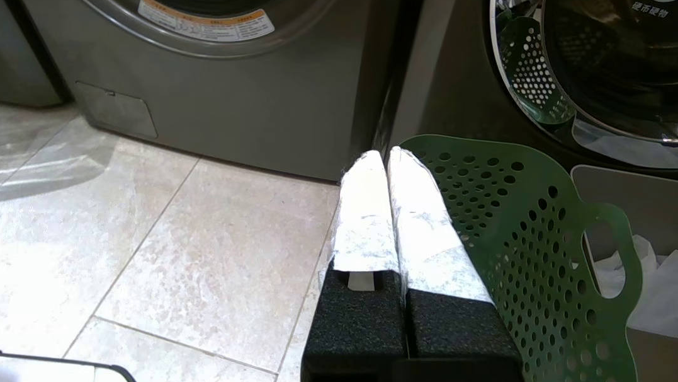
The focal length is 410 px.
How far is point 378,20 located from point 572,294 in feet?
1.58

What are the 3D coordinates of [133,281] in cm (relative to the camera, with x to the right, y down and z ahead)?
(-38.0, 16.6, 76.6)

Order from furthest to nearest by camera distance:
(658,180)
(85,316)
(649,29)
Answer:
(85,316) → (658,180) → (649,29)

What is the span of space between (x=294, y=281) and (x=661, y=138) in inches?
25.44

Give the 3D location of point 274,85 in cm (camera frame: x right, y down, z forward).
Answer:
(-11.8, -19.3, 74.0)

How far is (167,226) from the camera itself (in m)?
0.84

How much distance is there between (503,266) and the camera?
73.3 centimetres

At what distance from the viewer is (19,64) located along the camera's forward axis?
0.90 meters

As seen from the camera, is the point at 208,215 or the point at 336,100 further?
the point at 208,215

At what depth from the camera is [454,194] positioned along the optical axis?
0.70 m

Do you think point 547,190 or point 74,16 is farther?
point 74,16

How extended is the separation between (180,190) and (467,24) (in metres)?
0.67

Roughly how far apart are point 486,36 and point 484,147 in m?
0.17

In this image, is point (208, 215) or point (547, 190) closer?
point (547, 190)

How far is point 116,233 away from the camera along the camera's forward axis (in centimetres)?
82.5

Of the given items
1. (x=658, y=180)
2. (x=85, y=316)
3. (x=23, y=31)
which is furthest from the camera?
(x=23, y=31)

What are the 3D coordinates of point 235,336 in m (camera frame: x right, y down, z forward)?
(-0.180, 0.253, 0.720)

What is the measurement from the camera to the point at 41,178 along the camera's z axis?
892 mm

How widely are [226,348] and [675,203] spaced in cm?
78.6

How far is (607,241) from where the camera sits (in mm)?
505

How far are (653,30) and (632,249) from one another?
10.69 inches

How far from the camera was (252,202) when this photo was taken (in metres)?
0.90

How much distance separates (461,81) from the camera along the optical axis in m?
0.62
